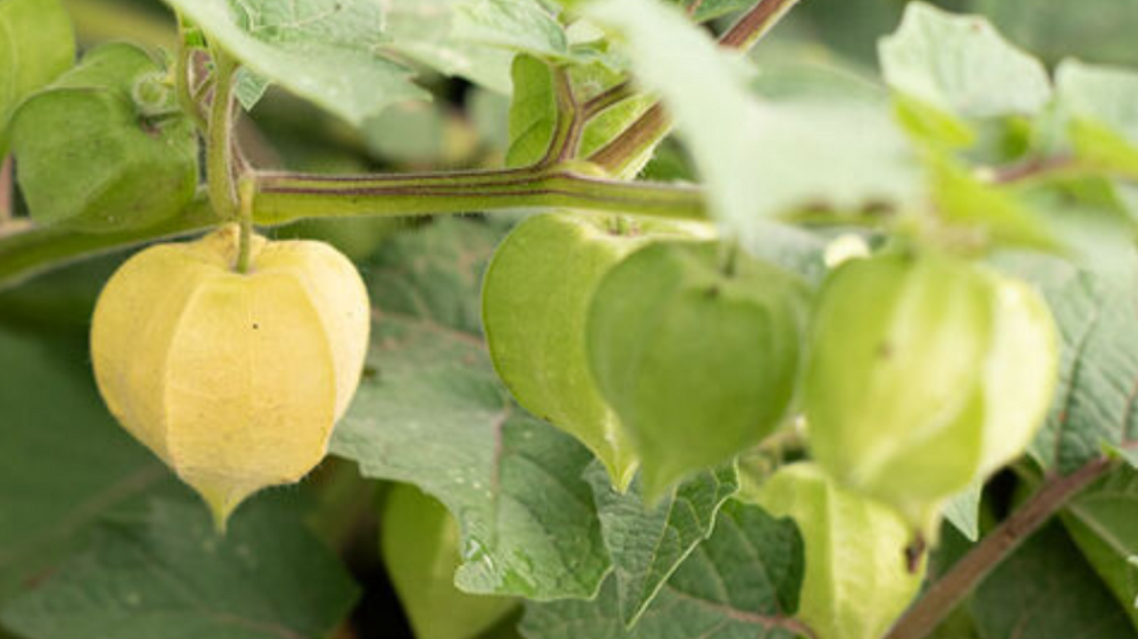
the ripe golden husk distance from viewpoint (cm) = 32.4
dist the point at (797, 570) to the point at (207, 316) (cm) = 9.0
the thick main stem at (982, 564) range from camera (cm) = 38.6
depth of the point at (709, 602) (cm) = 37.7
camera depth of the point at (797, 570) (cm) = 37.4
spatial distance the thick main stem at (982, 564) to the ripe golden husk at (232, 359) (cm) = 11.3
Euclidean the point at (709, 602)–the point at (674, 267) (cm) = 9.7
